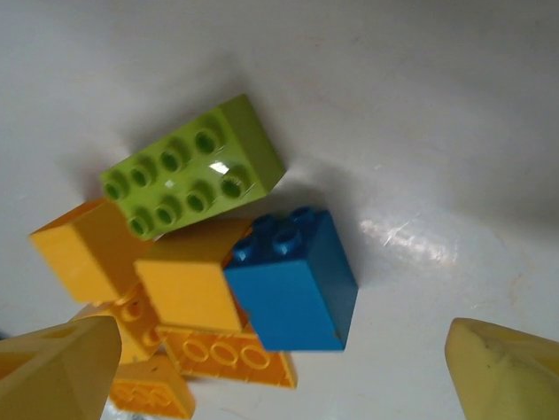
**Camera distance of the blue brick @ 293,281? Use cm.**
The blue brick @ 293,281 sits about 10.8 cm away.

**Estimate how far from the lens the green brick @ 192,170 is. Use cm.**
The green brick @ 192,170 sits about 11.5 cm away.

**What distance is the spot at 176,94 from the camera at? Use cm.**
12.6 cm or so.

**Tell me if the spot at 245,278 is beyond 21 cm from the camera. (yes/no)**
no

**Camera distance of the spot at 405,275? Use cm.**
Around 13.0 cm.

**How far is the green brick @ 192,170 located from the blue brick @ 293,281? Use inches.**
About 1.9 in, straight-line.

